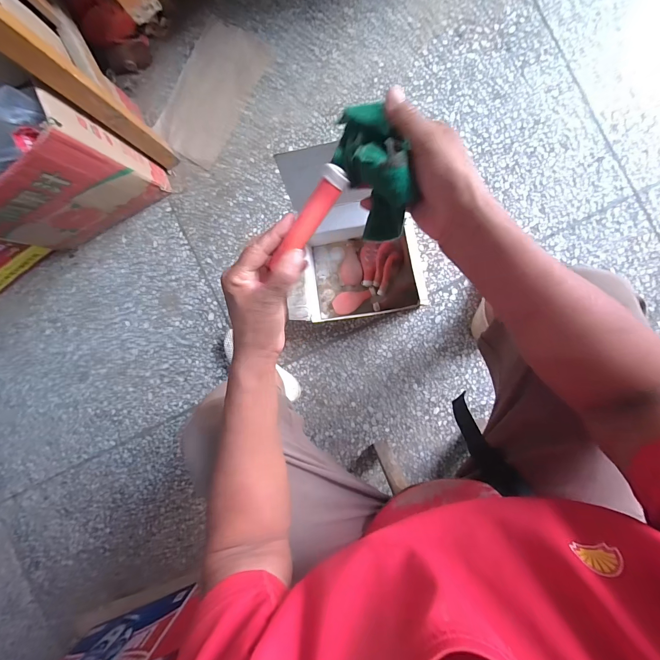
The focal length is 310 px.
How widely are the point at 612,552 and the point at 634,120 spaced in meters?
0.897

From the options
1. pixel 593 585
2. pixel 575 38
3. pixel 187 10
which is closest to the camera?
pixel 593 585

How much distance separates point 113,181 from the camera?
2.239ft

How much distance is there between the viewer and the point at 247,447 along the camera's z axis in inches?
12.37

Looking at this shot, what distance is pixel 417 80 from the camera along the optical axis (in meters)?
0.739

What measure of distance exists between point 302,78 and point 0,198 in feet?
2.267

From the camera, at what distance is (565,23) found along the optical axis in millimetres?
692

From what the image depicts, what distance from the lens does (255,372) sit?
0.976 feet

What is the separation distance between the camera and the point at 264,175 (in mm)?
802

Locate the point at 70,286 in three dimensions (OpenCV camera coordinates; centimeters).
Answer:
(-73.4, -12.4, 88.6)

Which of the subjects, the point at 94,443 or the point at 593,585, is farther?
the point at 94,443

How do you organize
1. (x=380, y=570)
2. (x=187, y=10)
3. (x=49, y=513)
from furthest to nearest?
(x=49, y=513), (x=187, y=10), (x=380, y=570)

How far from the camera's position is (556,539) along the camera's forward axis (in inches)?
8.16

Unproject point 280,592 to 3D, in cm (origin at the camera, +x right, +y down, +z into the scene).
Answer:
(-4.1, 21.7, 25.9)

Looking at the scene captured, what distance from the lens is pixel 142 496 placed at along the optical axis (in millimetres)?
900

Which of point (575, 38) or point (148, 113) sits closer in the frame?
point (575, 38)

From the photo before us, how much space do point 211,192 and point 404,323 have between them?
605 mm

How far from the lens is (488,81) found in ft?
2.356

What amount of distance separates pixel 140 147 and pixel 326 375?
2.265 feet

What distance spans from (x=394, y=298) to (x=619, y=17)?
770mm

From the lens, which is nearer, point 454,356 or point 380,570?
point 380,570

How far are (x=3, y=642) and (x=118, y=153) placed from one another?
1.595 m

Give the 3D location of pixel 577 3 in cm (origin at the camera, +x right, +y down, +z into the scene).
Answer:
(54.3, -71.8, 68.8)
